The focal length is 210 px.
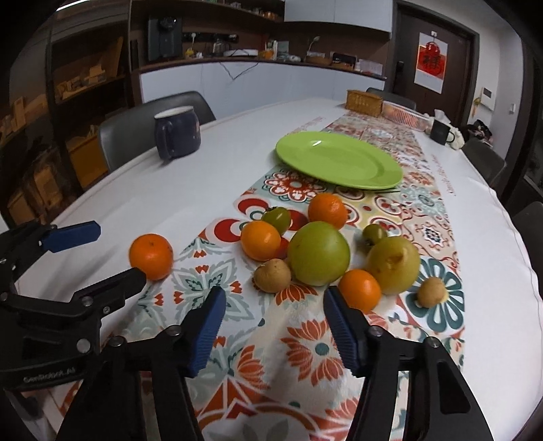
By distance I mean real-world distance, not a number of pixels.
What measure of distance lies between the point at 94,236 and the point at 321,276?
192 millimetres

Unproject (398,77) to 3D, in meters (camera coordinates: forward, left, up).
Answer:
(1.442, -1.299, 1.645)

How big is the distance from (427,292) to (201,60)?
1284mm

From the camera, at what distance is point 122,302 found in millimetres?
91

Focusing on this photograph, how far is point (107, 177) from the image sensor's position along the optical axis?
29.9cm

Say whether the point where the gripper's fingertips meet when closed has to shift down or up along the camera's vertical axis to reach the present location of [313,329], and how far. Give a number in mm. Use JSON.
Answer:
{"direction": "down", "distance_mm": 33}

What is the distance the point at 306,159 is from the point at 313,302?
0.240m

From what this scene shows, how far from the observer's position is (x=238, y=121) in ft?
1.669

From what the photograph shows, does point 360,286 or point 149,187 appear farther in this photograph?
point 149,187

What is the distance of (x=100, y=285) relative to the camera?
8.3cm

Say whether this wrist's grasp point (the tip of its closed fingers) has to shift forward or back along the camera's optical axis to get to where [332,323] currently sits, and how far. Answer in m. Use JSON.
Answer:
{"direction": "back", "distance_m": 0.028}

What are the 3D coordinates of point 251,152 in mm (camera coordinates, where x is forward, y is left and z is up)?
(350, 40, 144)

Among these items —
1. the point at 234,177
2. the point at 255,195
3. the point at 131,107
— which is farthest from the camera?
the point at 131,107

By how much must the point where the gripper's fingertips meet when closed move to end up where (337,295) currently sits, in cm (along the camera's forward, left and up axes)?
(-2.6, -3.2, 0.4)

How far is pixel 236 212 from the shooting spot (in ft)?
0.749

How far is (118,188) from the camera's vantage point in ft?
0.890

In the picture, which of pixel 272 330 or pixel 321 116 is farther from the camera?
pixel 321 116

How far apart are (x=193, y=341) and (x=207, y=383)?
0.070 m

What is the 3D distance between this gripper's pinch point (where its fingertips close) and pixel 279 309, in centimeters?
2.9

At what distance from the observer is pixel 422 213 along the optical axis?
246mm

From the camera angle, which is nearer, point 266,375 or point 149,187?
point 266,375

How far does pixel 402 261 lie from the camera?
130 millimetres

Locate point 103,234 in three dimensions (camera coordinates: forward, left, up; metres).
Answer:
(0.197, 0.213, -0.002)

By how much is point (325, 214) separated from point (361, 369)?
0.145 meters

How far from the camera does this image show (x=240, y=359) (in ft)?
0.398

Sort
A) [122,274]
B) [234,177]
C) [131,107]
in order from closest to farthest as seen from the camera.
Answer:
1. [122,274]
2. [234,177]
3. [131,107]

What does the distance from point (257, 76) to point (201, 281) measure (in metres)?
1.592
